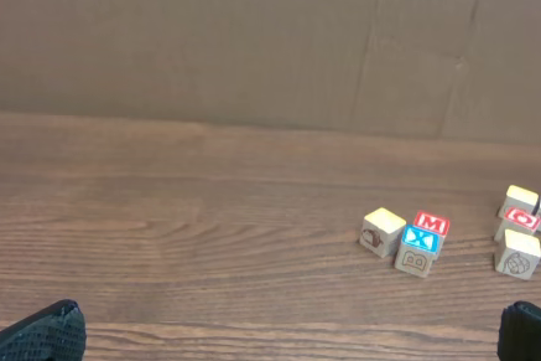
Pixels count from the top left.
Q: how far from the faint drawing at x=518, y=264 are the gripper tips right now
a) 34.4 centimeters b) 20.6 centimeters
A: a)
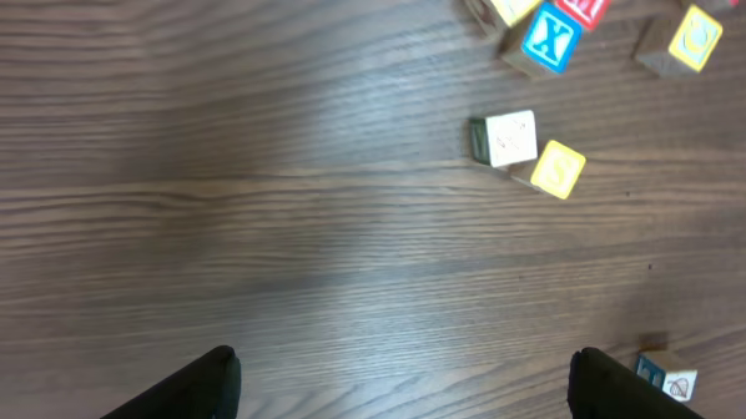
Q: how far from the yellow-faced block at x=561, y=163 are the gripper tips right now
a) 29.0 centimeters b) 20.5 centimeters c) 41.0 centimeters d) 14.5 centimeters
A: b)
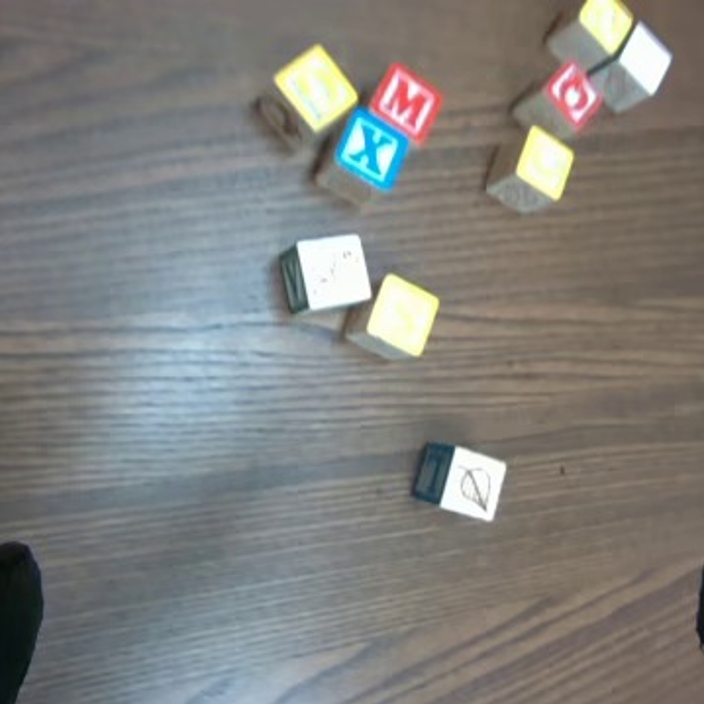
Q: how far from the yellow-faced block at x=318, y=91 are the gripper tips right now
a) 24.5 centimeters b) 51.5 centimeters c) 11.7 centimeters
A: a)
